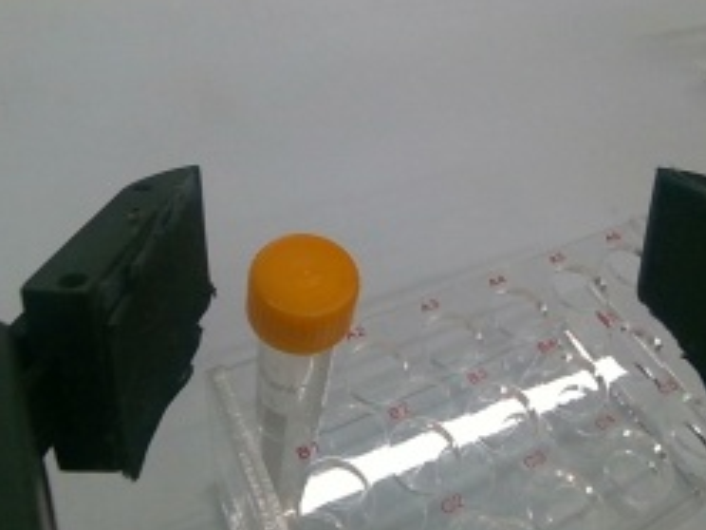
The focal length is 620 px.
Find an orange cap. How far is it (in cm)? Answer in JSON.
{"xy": [306, 283], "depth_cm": 11.3}
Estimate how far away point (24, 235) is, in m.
0.261
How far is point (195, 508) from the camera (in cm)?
19.7
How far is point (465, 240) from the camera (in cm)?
29.3
